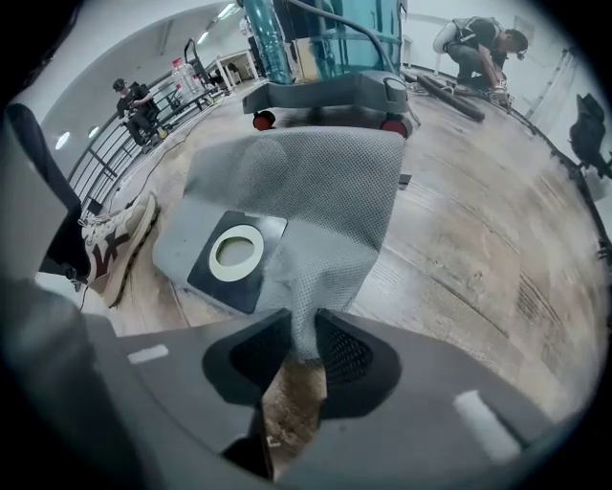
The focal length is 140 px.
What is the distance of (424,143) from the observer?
21.4 centimetres

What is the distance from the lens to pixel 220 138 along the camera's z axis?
40.5cm

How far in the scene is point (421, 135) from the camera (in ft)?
0.749

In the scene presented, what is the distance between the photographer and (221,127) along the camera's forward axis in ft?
1.563

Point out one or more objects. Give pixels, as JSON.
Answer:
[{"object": "white ring", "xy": [237, 252]}]
